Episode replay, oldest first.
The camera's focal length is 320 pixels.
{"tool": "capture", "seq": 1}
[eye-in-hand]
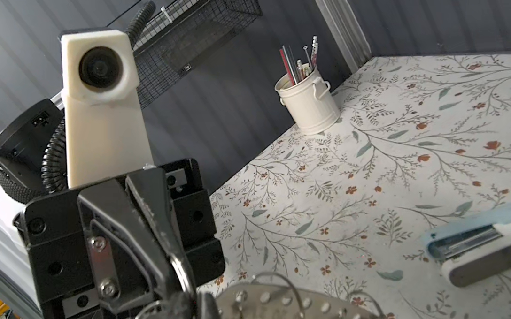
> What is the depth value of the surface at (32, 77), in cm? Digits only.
58.9
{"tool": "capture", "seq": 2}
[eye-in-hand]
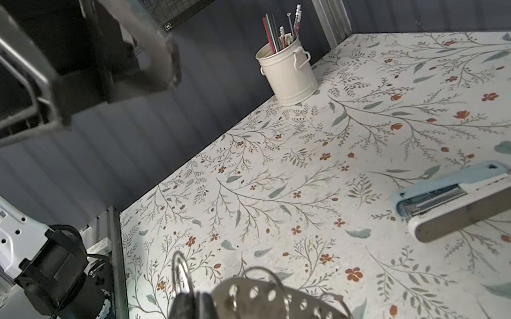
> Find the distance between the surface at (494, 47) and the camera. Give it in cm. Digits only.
54.4
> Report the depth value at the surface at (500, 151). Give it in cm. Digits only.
40.6
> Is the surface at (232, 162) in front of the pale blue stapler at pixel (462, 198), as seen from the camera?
No.
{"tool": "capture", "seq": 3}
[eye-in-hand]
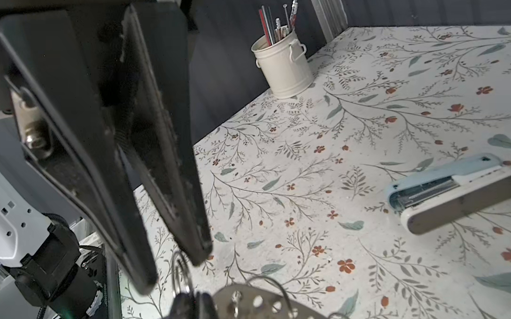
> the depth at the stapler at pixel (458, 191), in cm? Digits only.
34.5
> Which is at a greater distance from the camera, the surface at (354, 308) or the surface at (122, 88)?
surface at (354, 308)
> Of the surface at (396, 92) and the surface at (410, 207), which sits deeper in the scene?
surface at (396, 92)
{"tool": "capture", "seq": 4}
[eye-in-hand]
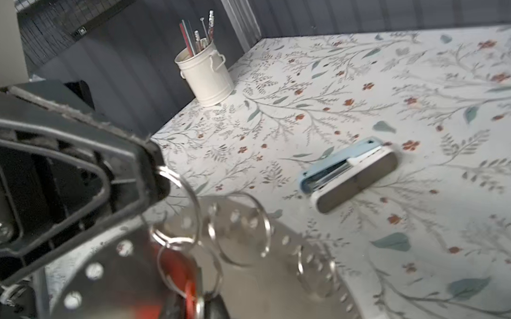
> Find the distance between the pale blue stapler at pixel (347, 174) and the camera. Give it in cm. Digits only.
37.5
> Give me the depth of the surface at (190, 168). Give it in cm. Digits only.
56.1
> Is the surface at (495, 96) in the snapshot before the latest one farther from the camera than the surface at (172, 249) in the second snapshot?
No.
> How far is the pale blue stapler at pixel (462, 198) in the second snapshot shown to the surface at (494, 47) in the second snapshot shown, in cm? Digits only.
32.0
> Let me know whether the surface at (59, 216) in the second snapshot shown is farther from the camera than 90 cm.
No.
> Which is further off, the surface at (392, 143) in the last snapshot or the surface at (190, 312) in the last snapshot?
surface at (392, 143) in the last snapshot
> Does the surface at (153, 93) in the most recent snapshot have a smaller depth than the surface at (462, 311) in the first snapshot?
No.
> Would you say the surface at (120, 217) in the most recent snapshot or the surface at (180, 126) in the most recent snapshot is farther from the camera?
surface at (180, 126) in the most recent snapshot
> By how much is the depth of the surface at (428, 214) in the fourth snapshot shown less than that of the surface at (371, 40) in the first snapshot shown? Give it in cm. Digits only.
50.8
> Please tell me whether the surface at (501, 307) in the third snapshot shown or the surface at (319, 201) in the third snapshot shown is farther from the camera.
surface at (319, 201) in the third snapshot shown
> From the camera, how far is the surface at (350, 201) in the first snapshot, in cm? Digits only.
52.0
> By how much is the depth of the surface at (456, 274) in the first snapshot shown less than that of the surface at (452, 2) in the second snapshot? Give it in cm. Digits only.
27.6
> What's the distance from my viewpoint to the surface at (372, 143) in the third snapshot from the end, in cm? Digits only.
50.4
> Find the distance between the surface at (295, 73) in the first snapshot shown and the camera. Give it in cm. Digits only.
70.8
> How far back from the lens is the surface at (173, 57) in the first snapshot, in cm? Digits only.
63.0
